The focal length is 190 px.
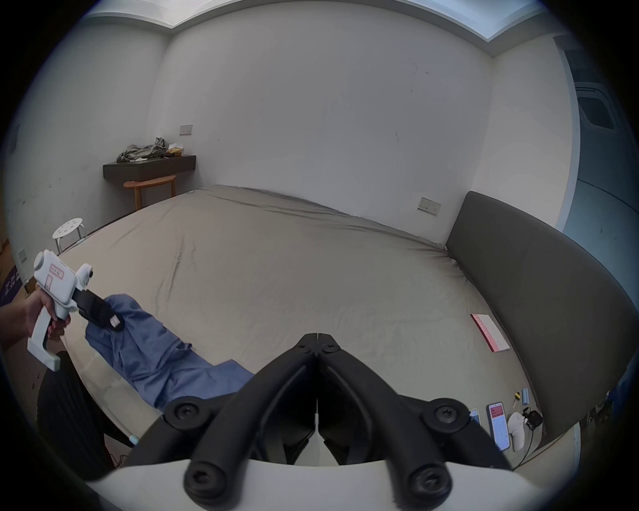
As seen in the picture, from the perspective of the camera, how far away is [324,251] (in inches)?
31.33

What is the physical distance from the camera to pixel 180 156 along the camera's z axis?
116.3 cm

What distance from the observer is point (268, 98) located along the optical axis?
1040 mm

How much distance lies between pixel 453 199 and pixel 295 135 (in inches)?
49.47

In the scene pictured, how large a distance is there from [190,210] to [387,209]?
1.292m

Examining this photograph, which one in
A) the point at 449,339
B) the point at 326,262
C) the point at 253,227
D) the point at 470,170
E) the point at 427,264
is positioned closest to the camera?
the point at 449,339

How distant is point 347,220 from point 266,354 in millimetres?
1011

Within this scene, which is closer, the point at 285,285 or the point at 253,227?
the point at 285,285

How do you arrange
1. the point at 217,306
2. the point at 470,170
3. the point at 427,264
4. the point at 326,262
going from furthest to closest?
the point at 470,170 > the point at 427,264 > the point at 326,262 > the point at 217,306

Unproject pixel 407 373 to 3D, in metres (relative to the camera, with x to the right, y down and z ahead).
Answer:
(0.214, 0.287, 0.370)

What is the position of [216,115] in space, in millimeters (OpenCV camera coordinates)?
(-853, -1166, 1125)

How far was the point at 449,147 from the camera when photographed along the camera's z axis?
99.3 cm

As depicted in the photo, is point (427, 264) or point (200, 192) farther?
point (200, 192)

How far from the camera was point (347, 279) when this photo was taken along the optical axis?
0.656 m

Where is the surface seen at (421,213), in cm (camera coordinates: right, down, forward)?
(76.3, -31.8, 126.1)

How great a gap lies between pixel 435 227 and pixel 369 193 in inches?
23.14

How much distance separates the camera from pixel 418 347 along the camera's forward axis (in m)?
0.445

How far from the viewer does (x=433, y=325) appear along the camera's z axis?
0.533 metres

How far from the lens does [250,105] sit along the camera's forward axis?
3.529 ft

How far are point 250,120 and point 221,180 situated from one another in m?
0.566

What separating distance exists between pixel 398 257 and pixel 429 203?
63.5 cm

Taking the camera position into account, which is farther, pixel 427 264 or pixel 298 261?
pixel 427 264

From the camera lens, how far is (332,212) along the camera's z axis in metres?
1.287
